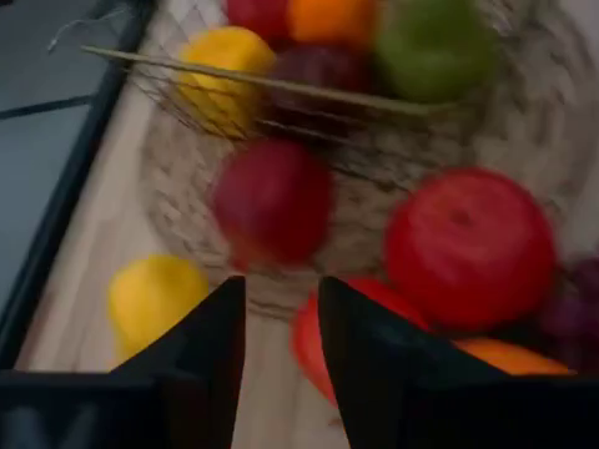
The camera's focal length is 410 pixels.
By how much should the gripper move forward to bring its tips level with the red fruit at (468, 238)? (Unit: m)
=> 0.071 metres
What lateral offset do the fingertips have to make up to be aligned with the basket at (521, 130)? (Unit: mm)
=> right 170 millimetres
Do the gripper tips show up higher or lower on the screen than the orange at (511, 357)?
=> higher
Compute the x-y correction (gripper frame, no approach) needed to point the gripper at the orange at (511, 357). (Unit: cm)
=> right 9.9 centimetres, down 5.3 centimetres
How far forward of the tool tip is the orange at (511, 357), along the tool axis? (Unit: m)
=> 0.043 metres
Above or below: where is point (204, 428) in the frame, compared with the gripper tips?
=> below
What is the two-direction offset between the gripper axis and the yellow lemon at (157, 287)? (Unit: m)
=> left 0.068 metres, down 0.064 metres
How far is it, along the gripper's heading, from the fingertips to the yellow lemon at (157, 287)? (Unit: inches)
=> 4.9 inches
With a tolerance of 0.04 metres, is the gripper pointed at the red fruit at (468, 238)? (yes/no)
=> no
